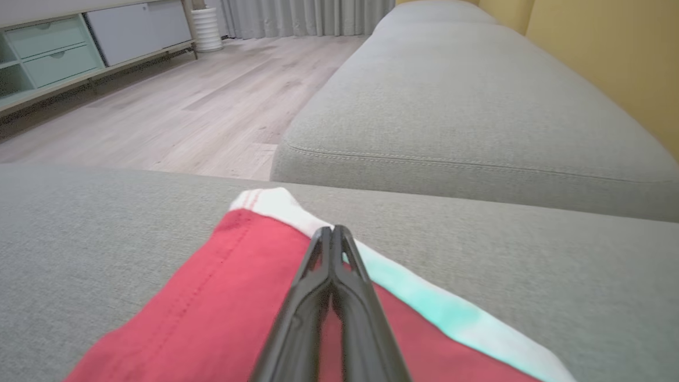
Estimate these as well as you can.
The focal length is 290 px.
Let me know the depth of the low cabinet at pixel (43, 54). [mm] Format: JSON
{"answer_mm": 1472}
Camera distance of the grey sofa seat at pixel (467, 107)? [mm] Format: JSON
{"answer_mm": 431}
Is the point at (585, 237) or the point at (49, 197) the nearer one? Format: JSON
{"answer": "point at (585, 237)"}
